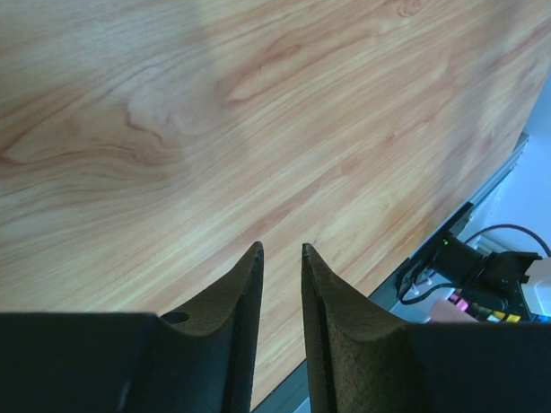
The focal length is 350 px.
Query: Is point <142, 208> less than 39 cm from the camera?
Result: Yes.
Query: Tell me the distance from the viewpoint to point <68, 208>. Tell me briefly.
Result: Roughly 13.4 cm from the viewpoint.
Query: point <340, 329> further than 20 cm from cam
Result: No.
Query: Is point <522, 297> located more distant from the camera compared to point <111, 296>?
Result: Yes.
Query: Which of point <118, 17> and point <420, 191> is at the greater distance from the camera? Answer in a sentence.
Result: Point <420, 191>, it's more distant.
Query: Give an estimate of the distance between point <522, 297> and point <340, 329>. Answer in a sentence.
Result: They're about 49.6 cm apart.
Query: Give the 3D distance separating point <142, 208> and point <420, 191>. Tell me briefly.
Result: Estimated: 32.6 cm.
